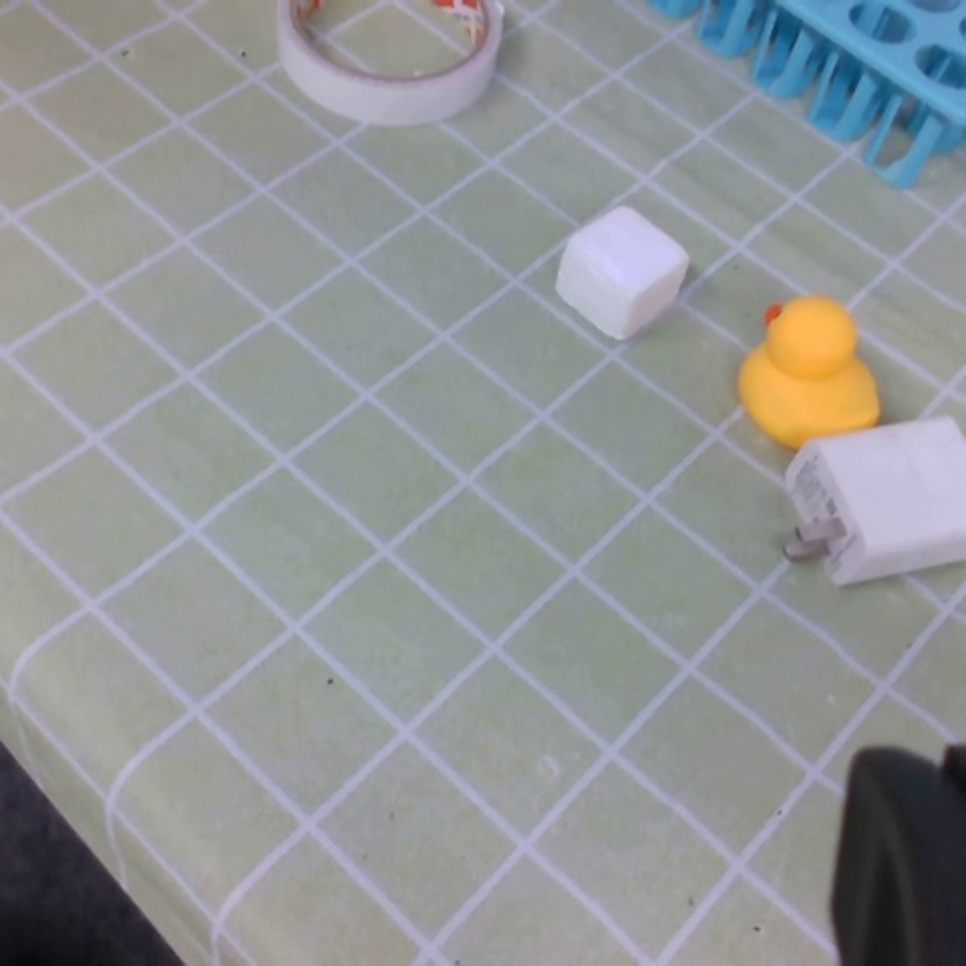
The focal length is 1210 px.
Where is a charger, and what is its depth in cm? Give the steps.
Location: (892, 500)
Edge pixels: (875, 429), (904, 573)
Size in the image = √((904 − 875)² + (573 − 429)²) = 147 px
True size ≈ 4.9 cm
Depth = focal length × true size ÷ size in the image = 1210 × 4.9 ÷ 147 = 40.3 cm
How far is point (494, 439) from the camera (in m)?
0.436
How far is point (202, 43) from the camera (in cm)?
53.0
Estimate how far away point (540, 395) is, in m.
0.449
